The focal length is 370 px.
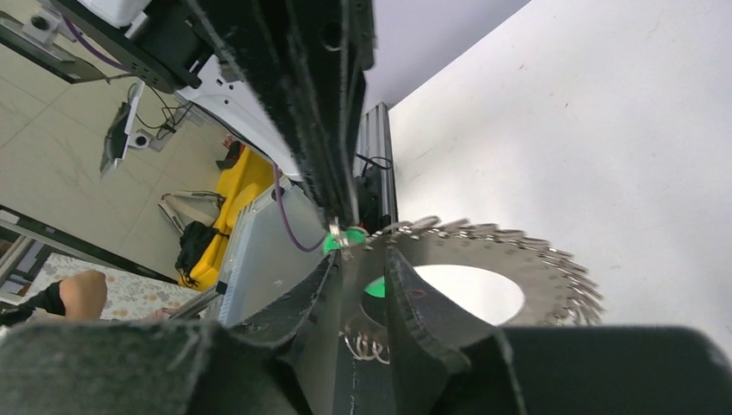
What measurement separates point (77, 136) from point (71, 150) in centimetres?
11.8

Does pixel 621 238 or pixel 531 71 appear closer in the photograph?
pixel 621 238

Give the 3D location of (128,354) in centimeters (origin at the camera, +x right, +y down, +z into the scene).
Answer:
(-2.0, 1.2, 3.2)

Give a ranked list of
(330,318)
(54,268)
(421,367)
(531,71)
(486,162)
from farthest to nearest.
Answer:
1. (54,268)
2. (531,71)
3. (486,162)
4. (330,318)
5. (421,367)

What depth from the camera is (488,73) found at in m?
0.614

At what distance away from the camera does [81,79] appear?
0.707 m

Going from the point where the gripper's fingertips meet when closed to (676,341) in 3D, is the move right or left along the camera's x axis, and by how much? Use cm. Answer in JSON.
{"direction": "right", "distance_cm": 2.8}

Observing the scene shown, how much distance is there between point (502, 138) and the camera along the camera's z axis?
0.508 meters

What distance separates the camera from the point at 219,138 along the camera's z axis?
3.301 meters

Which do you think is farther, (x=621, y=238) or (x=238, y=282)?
(x=238, y=282)

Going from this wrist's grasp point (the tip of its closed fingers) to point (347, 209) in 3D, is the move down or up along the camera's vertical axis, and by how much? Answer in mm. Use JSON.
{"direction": "up", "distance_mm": 18}

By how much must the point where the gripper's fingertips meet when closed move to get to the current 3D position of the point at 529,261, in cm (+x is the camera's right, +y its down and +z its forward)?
(7.3, 0.5, 1.5)

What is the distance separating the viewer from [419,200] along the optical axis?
1.855 feet

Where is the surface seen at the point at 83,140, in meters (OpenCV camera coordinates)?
(-1.916, -0.475, 2.495)

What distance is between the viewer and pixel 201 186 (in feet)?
9.802

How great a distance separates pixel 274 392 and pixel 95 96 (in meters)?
3.361

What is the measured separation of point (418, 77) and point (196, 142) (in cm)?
281.5

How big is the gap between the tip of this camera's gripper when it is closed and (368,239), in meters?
0.017

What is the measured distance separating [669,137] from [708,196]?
0.076 m

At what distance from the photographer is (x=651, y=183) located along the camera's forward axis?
34.0 cm

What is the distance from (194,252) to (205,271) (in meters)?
0.197

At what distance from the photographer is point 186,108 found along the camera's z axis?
2.662 feet

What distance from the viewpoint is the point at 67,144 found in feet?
7.940

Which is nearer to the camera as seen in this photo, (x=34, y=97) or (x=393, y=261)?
(x=393, y=261)

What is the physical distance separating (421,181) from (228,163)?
287.4 centimetres

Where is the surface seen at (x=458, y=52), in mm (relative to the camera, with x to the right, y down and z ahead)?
(183, -314, 735)

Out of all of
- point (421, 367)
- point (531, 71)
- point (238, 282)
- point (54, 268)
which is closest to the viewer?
point (421, 367)
